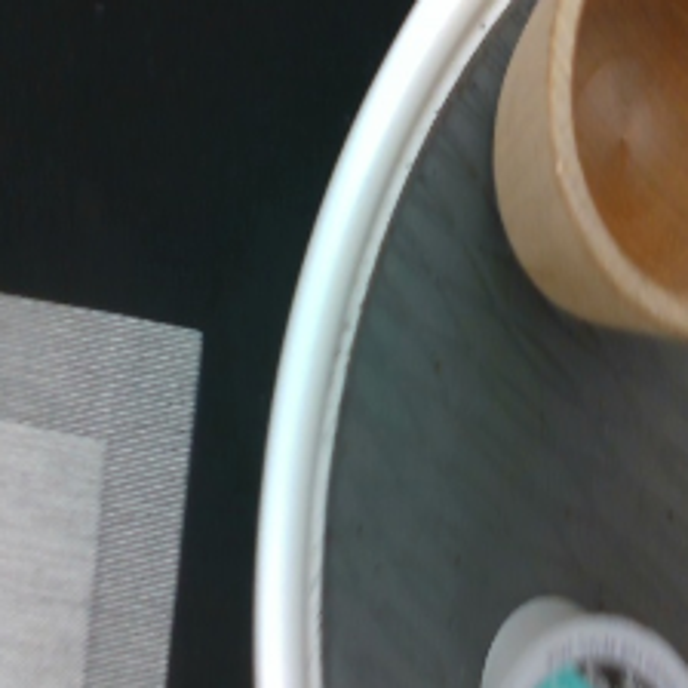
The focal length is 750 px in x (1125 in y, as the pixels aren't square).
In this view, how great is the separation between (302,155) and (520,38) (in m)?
0.21

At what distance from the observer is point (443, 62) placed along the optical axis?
0.19 meters

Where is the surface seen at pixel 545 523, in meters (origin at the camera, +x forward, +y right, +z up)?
(0.200, 0.050, -0.032)

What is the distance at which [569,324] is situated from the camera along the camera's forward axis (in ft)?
0.66

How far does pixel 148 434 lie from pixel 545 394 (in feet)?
0.79

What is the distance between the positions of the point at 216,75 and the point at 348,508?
229mm

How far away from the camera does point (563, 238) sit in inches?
5.56

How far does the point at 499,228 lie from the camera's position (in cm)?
20.1

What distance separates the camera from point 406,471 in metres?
0.20

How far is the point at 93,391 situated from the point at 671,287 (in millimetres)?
298

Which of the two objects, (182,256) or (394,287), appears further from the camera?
(182,256)

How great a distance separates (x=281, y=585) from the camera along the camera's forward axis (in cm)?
19.1

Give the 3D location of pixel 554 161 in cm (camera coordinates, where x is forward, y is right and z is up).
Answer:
(13.4, 3.5, 2.2)

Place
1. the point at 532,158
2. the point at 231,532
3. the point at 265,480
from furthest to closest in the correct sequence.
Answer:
1. the point at 231,532
2. the point at 265,480
3. the point at 532,158

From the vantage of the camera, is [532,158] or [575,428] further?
[575,428]

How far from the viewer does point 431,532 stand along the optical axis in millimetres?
201

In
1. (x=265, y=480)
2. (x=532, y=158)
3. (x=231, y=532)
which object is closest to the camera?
(x=532, y=158)

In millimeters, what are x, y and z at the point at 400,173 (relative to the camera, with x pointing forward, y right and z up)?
(199, 12, 30)

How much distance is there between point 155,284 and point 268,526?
0.21 m

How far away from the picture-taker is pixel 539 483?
0.20 metres

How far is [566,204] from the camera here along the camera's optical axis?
0.13m

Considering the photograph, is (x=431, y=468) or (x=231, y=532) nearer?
(x=431, y=468)

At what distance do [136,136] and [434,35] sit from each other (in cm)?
23.6
